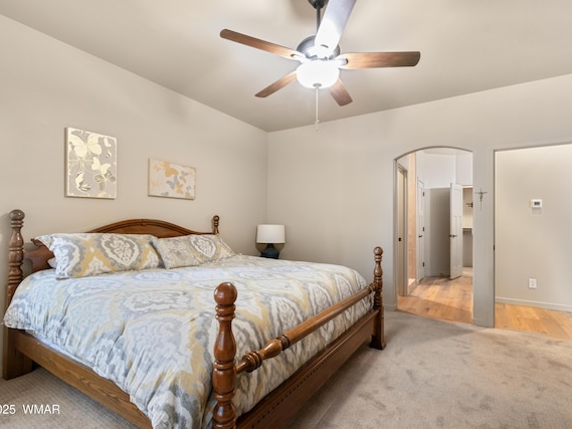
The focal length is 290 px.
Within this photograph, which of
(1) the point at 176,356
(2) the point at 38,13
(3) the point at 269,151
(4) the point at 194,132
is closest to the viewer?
(1) the point at 176,356

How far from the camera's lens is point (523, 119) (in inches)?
117

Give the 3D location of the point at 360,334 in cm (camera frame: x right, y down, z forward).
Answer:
(59, 95, 230)

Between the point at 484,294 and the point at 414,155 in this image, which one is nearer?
the point at 484,294

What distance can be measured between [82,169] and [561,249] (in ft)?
18.2

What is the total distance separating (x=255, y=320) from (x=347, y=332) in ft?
3.37

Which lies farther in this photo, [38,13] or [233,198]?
[233,198]

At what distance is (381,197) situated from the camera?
383cm

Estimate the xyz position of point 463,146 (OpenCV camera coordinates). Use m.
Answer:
(2.06, -0.79, 3.28)

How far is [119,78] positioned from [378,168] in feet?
10.1

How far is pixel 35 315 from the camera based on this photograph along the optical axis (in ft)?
6.34

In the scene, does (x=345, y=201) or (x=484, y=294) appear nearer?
(x=484, y=294)

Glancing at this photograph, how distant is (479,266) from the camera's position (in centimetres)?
317

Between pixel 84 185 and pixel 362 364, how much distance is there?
9.27ft

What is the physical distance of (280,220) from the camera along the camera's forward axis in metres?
4.73

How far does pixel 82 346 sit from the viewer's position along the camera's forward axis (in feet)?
4.91

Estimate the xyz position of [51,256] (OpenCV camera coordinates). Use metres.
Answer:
(-1.81, 0.33, 2.37)

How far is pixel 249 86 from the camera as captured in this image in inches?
128

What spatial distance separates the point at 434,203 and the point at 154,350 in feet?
21.0

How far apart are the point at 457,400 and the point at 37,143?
360cm

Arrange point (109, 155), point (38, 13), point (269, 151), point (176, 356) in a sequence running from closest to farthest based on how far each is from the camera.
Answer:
point (176, 356) < point (38, 13) < point (109, 155) < point (269, 151)

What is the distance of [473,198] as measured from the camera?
10.6ft

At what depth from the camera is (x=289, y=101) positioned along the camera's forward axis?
11.9ft
